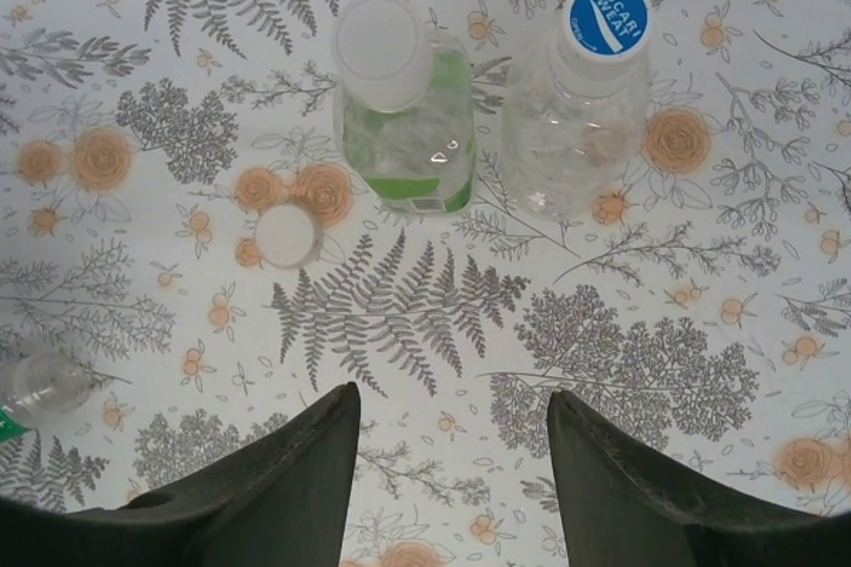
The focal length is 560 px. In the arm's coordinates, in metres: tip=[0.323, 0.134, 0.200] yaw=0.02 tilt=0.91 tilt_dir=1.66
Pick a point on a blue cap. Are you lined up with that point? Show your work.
Blue cap: pixel (607, 19)
Spot straight below the gripper: (485, 372)
Gap right in the picture ≈ 0.045 m
Gap up in the picture ≈ 0.117 m
Picture right, in the arm's axes = (cos(yaw), sin(yaw)) = (cos(0.02), sin(0.02)) = (1.000, 0.020)
Picture up, in the arm's axes = (-sin(yaw), cos(yaw)) = (-0.020, 1.000)
Move = gap right × picture right + gap up × picture up = 0.045 × (1.000, 0.020) + 0.117 × (-0.020, 1.000) = (0.043, 0.118) m
New position = tip + move = (0.323, 0.134) + (0.043, 0.118) = (0.366, 0.252) m
Length of the move = √(0.043² + 0.118²) = 0.126 m
Lined up (within 0.02 m)? 0.126 ≥ 0.02, so no
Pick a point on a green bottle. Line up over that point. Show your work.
Green bottle: pixel (414, 144)
Spot straight below the gripper: (485, 372)
Gap right in the picture ≈ -0.023 m
Gap up in the picture ≈ 0.094 m
Picture right, in the arm's axes = (cos(yaw), sin(yaw)) = (cos(0.02), sin(0.02)) = (1.000, 0.020)
Picture up, in the arm's axes = (-sin(yaw), cos(yaw)) = (-0.020, 1.000)
Move = gap right × picture right + gap up × picture up = -0.023 × (1.000, 0.020) + 0.094 × (-0.020, 1.000) = (-0.025, 0.094) m
New position = tip + move = (0.323, 0.134) + (-0.025, 0.094) = (0.298, 0.228) m
Length of the move = √((-0.025)² + 0.094²) = 0.097 m
Lined up before moving (within 0.02 m)? 0.097 ≥ 0.02, so no
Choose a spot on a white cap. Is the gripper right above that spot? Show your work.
White cap: pixel (285, 232)
Spot straight below the gripper: (485, 372)
Gap right in the picture ≈ -0.119 m
Gap up in the picture ≈ 0.082 m
Picture right, in the arm's axes = (cos(yaw), sin(yaw)) = (cos(0.02), sin(0.02)) = (1.000, 0.020)
Picture up, in the arm's axes = (-sin(yaw), cos(yaw)) = (-0.020, 1.000)
Move = gap right × picture right + gap up × picture up = -0.119 × (1.000, 0.020) + 0.082 × (-0.020, 1.000) = (-0.121, 0.080) m
New position = tip + move = (0.323, 0.134) + (-0.121, 0.080) = (0.202, 0.214) m
Length of the move = √((-0.121)² + 0.080²) = 0.145 m
Lined up (within 0.02 m)? 0.145 ≥ 0.02, so no
